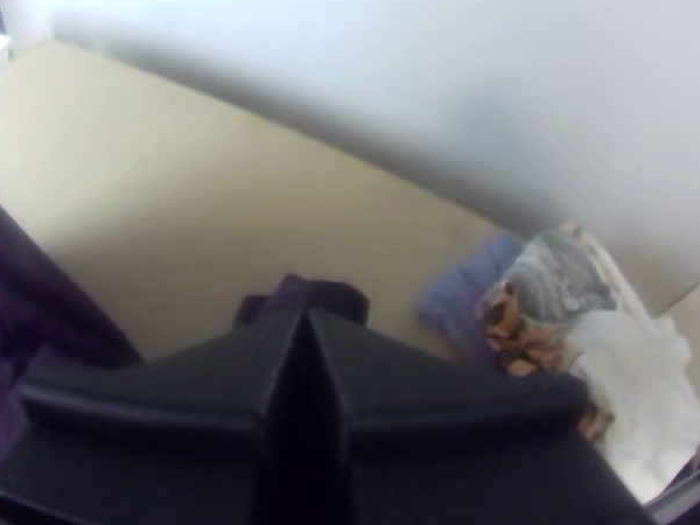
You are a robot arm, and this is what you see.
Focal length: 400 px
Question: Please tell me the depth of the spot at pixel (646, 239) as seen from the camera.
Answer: From where the picture was taken, the spot at pixel (646, 239) is about 0.599 m away.

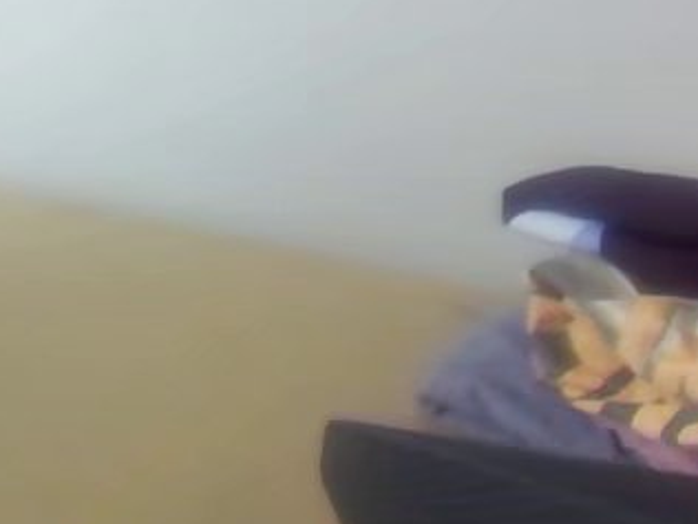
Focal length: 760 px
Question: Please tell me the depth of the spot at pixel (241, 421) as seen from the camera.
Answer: From where the picture was taken, the spot at pixel (241, 421) is about 0.354 m away.

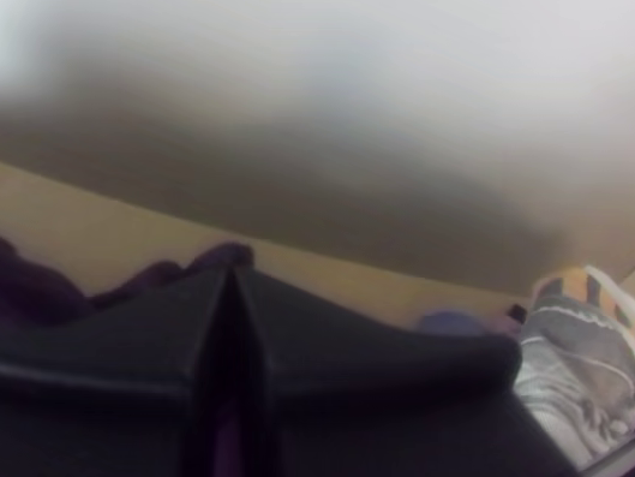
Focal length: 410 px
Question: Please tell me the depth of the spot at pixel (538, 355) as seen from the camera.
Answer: From where the picture was taken, the spot at pixel (538, 355) is about 0.167 m away.

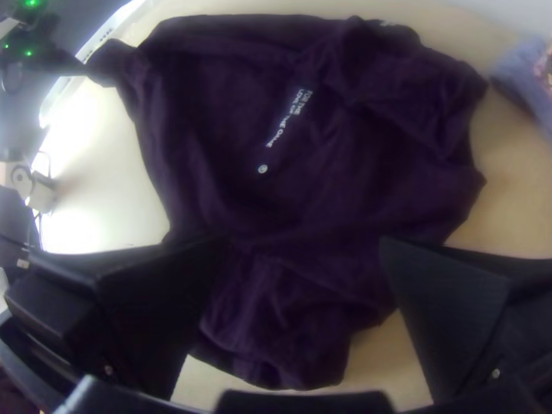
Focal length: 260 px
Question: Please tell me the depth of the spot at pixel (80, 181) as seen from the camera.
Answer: From where the picture was taken, the spot at pixel (80, 181) is about 0.381 m away.

